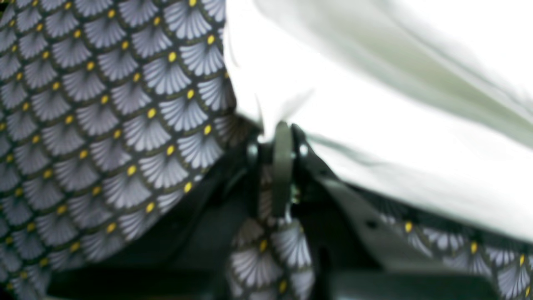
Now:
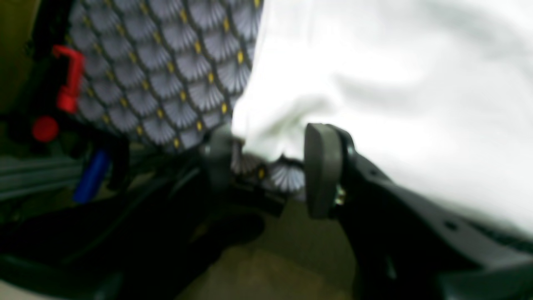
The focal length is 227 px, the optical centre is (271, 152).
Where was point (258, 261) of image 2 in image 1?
out of view
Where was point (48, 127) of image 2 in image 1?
out of view
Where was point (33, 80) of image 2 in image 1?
out of view
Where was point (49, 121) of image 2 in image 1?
out of view
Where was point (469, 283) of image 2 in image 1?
on the gripper
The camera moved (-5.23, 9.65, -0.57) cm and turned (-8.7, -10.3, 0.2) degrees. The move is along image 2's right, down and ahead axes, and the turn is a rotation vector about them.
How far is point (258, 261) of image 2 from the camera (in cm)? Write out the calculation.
In image 1: out of view, so can't triangulate
Depth ≈ 101.2 cm
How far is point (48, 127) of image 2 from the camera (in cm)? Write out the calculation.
In image 1: out of view, so can't triangulate
Depth ≈ 20.0 cm
